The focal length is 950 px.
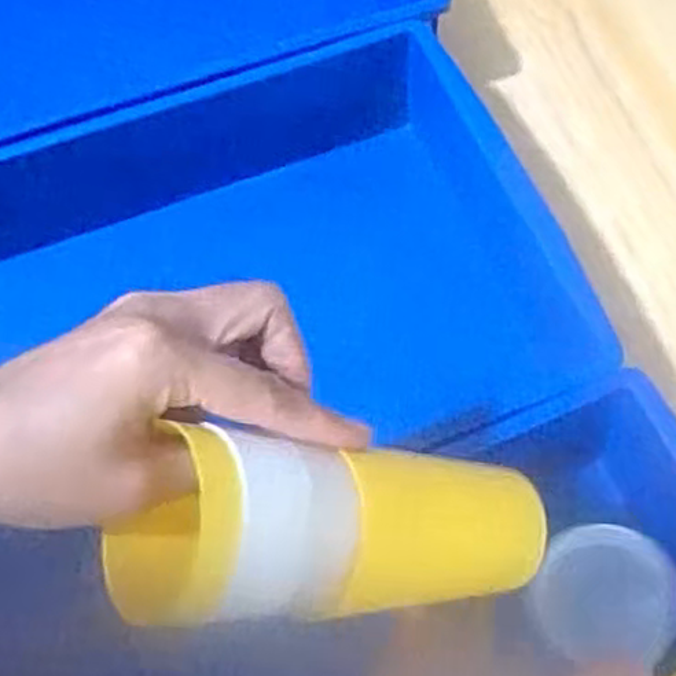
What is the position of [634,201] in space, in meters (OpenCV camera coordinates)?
(0.210, -0.097, 0.652)

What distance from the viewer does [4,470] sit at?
30.3cm

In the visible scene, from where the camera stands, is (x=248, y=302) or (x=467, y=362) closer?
(x=248, y=302)

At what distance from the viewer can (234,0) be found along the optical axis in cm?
73.4

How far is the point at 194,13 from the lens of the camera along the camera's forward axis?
74.1 centimetres

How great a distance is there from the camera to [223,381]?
1.025 feet

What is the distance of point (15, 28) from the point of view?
739 mm

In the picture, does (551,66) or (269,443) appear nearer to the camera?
(269,443)

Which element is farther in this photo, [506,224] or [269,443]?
[506,224]

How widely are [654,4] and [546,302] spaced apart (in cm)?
32.0

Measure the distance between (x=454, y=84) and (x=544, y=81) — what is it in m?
0.155

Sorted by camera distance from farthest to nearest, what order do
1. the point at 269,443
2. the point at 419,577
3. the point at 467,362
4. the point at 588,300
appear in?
the point at 467,362
the point at 588,300
the point at 419,577
the point at 269,443

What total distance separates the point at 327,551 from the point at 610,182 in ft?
1.391

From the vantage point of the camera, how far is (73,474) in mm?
303

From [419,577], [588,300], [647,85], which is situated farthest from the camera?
[647,85]

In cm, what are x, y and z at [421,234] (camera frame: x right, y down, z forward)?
(5.7, -7.1, 63.4)

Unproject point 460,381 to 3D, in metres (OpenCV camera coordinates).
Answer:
(0.082, 0.028, 0.626)

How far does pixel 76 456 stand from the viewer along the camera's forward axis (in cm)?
30.1

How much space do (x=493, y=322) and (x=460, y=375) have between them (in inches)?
1.72

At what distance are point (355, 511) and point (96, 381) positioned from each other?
0.335ft

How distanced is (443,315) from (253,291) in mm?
313

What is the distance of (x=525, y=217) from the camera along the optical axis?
0.581 meters

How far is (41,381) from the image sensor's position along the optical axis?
0.995ft
